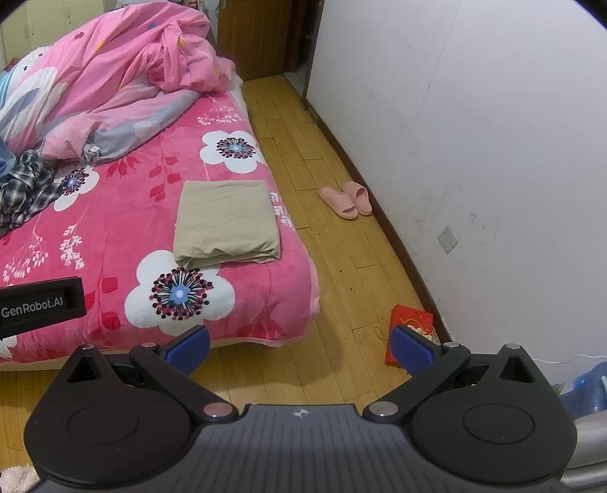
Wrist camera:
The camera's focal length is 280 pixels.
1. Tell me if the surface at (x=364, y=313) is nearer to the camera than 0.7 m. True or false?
False
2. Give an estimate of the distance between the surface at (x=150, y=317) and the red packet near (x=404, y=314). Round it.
Around 0.94 m
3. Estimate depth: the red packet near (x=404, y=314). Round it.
Around 1.09 m
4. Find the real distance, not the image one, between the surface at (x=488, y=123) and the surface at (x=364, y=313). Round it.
Around 0.86 m
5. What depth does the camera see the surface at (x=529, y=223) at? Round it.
Around 0.63 m
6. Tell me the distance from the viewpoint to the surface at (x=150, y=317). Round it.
Around 0.53 m
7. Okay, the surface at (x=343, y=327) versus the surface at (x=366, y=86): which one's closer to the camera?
The surface at (x=343, y=327)
